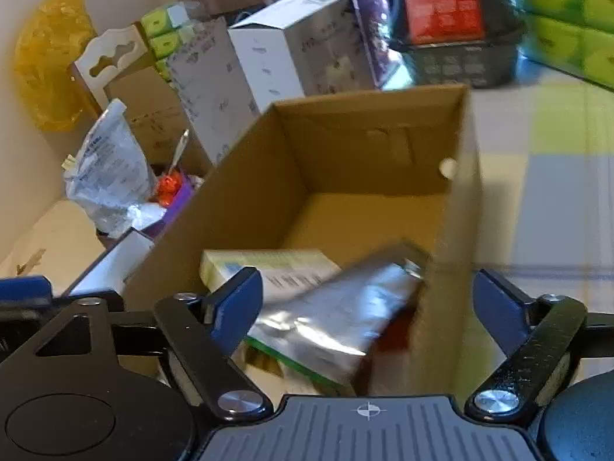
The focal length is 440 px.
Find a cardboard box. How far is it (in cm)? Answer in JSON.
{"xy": [299, 47], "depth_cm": 52.8}
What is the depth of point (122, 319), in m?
0.078
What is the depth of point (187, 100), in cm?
113.2
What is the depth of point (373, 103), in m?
0.417
